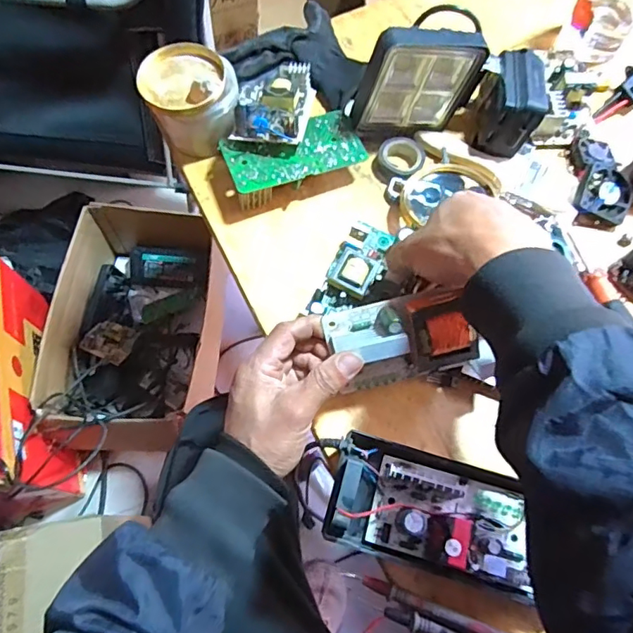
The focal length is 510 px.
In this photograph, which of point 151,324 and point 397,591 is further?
point 151,324

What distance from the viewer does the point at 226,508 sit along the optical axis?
349 millimetres

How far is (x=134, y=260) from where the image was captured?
1.01 metres

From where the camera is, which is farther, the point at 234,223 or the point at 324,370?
the point at 234,223

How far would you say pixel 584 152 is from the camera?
1.753ft

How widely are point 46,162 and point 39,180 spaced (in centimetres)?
8.9

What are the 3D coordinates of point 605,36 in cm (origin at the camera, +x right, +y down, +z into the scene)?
(32.7, -31.7, 60.1)

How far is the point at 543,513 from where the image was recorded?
250mm

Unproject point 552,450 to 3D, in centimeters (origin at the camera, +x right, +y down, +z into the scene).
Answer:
(11.0, 6.3, 24.5)

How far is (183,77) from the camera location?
19.89 inches

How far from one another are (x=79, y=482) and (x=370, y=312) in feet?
2.43

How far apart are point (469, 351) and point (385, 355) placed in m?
0.07

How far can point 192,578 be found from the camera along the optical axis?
320mm

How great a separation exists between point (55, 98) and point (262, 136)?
1.809 ft

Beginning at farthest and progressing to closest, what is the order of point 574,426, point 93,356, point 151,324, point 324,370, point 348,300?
point 151,324, point 93,356, point 348,300, point 324,370, point 574,426

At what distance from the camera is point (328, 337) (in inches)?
16.41

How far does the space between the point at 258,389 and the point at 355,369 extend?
7.4 cm

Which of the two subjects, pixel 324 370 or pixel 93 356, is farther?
pixel 93 356

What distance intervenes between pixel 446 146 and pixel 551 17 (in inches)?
9.38

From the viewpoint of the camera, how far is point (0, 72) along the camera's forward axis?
0.82 meters

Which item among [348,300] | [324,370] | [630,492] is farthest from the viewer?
[348,300]

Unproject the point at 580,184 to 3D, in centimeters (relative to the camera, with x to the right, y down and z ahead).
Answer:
(25.8, -12.9, 51.7)

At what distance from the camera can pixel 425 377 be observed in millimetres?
451
